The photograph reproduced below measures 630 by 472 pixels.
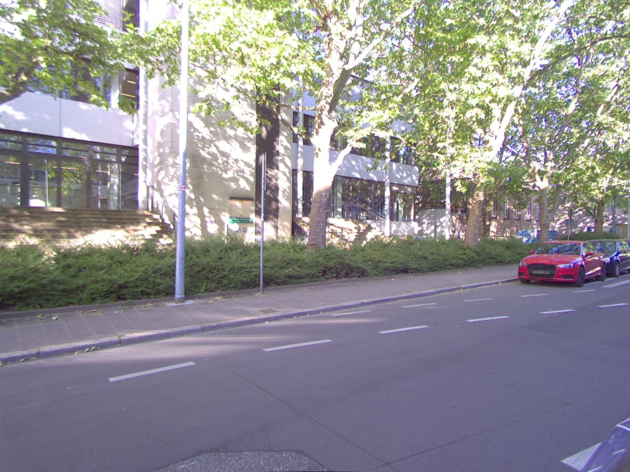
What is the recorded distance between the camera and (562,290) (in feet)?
35.5

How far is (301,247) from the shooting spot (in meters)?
12.0

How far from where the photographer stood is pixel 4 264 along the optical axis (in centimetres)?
694

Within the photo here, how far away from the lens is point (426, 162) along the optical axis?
3782 centimetres

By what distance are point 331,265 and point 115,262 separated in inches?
212

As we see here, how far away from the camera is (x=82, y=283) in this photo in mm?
7355

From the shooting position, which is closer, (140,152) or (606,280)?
(606,280)

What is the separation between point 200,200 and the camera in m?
16.8

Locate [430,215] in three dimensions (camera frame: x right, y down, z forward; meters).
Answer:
(13.05, -2.28, 44.19)

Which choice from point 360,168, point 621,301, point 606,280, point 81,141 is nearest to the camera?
point 621,301

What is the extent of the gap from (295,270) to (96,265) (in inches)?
180

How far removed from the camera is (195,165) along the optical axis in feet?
54.7

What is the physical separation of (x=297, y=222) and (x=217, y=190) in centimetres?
512

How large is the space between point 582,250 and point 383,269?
21.3ft

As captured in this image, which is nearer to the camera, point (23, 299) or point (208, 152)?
point (23, 299)

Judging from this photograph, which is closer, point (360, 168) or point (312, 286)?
point (312, 286)

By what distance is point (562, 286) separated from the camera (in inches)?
462

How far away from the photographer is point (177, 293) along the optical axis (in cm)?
793

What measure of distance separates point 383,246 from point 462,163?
183 inches

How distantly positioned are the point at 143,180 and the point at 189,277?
9.14 metres

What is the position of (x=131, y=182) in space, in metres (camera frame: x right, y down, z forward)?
(-10.13, -2.83, 21.56)

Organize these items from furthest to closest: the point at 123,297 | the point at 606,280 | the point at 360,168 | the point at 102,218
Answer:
1. the point at 360,168
2. the point at 102,218
3. the point at 606,280
4. the point at 123,297

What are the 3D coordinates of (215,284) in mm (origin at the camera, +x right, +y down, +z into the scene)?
(-2256, 1070, 8882)
